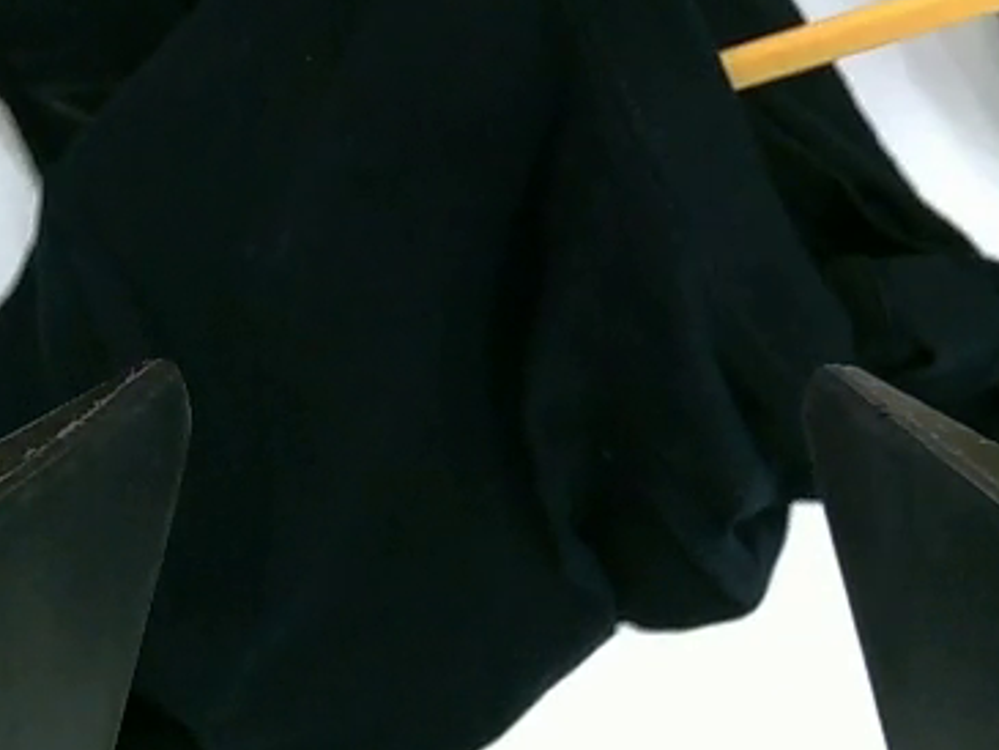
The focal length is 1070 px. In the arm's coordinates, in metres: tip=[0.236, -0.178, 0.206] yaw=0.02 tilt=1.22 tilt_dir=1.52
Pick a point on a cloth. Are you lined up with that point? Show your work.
Cloth: at (425, 483)
Going straight down, the gripper lands at: (419, 495)
Error right in the image ≈ 0.001 m
Error up in the image ≈ 0.002 m
Image right, in the arm's axes = (cos(yaw), sin(yaw)) = (cos(0.02), sin(0.02)) = (1.000, 0.020)
Image up, in the arm's axes = (-sin(yaw), cos(yaw)) = (-0.020, 1.000)
Move = error right × image right + error up × image up = 0.001 × (1.000, 0.020) + 0.002 × (-0.020, 1.000) = (0.001, 0.002) m
Goal = tip + move = (0.236, -0.178) + (0.001, 0.002) = (0.237, -0.176) m
Length of the move = √(0.001² + 0.002²) = 0.002 m
Lined up (within 0.02 m)? 0.002 < 0.02, so yes
